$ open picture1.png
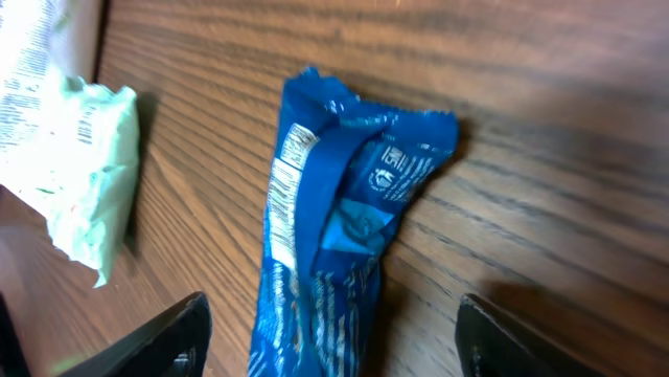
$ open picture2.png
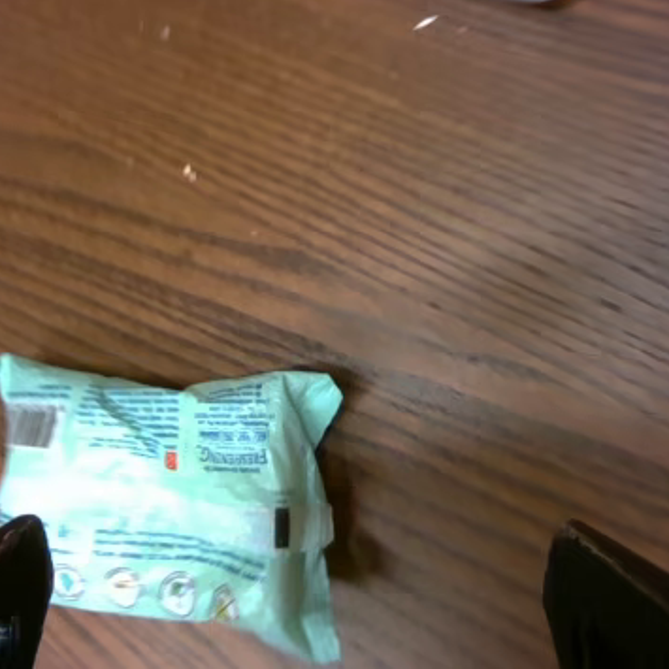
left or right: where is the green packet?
left
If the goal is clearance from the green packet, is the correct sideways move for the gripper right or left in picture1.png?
right
